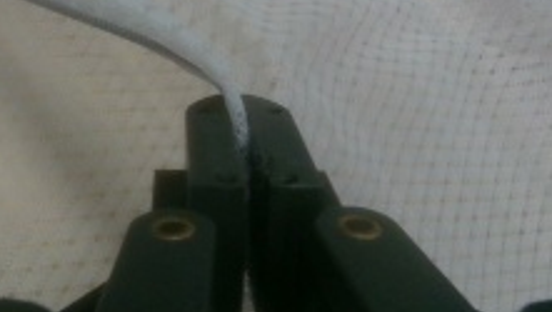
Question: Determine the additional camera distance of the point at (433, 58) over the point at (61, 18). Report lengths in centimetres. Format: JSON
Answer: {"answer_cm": 4.5}

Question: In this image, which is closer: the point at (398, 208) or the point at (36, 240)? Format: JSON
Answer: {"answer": "point at (36, 240)"}

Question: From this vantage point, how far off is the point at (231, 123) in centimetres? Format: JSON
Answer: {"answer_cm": 9.8}

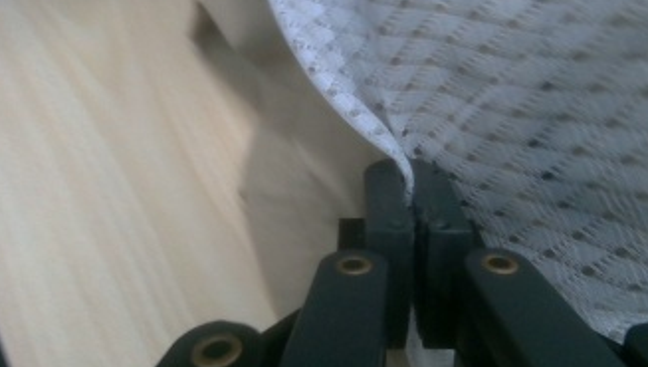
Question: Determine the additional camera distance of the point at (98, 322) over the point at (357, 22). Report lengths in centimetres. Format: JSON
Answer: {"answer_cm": 3.8}

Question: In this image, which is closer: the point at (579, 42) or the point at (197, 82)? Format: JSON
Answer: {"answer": "point at (579, 42)"}

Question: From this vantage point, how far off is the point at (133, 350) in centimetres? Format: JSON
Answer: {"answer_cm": 14.0}

